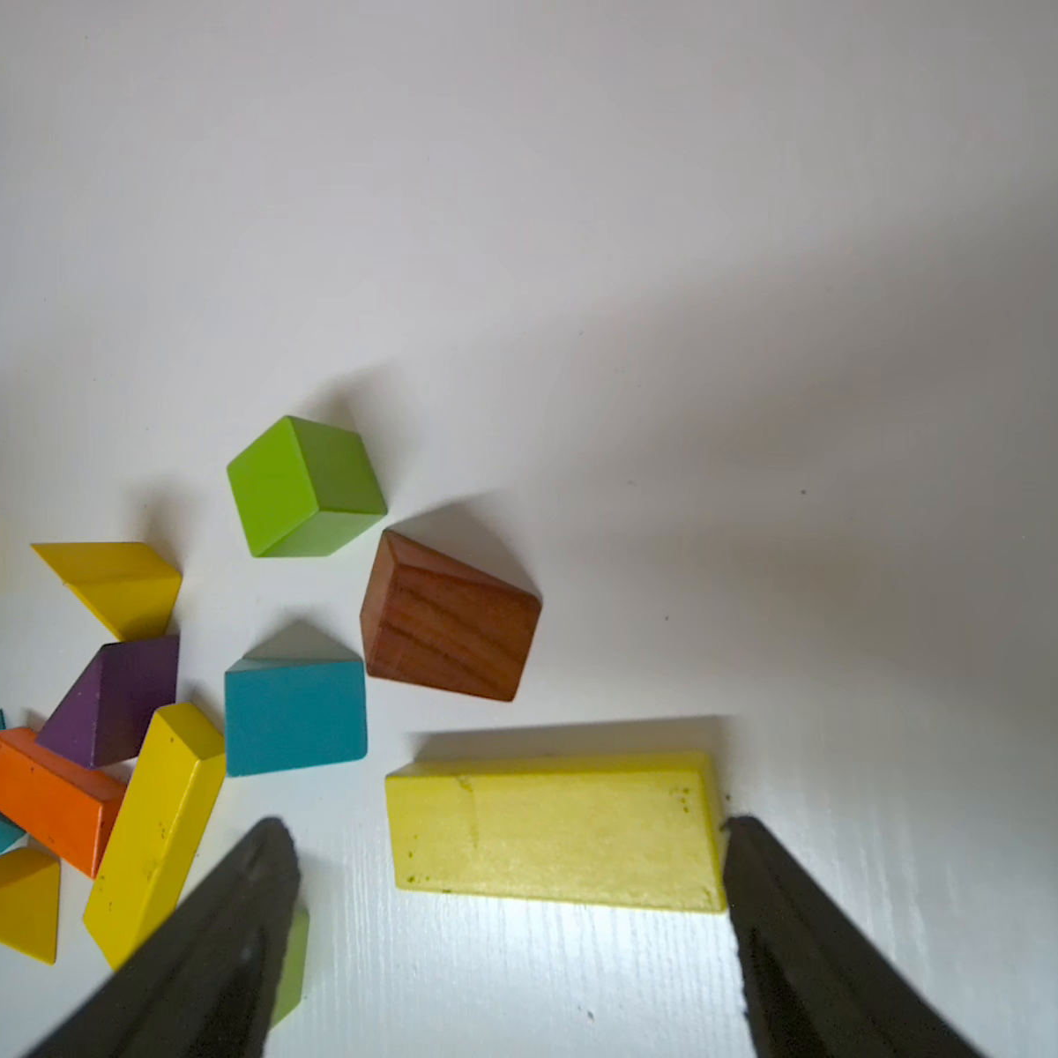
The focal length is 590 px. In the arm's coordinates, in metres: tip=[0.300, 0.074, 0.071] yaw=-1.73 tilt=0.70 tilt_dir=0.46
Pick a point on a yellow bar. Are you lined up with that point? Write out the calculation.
Yellow bar: at (556, 851)
Where the gripper would land if lowered straight down: (597, 762)
Gap right in the image ≈ -0.010 m
Gap up in the image ≈ -0.021 m
Image right, in the arm's axes = (cos(yaw), sin(yaw)) = (cos(-1.73), sin(-1.73)) = (-0.159, -0.987)
Image up, in the arm's axes = (-sin(yaw), cos(yaw)) = (0.987, -0.159)
Move = gap right × image right + gap up × image up = -0.010 × (-0.159, -0.987) + (-0.021) × (0.987, -0.159) = (-0.019, 0.013) m
Goal = tip + move = (0.300, 0.074) + (-0.019, 0.013) = (0.281, 0.087) m
Length of the move = √((-0.019)² + 0.013²) = 0.023 m
Lined up (within 0.02 m)? 0.023 ≥ 0.02, so no
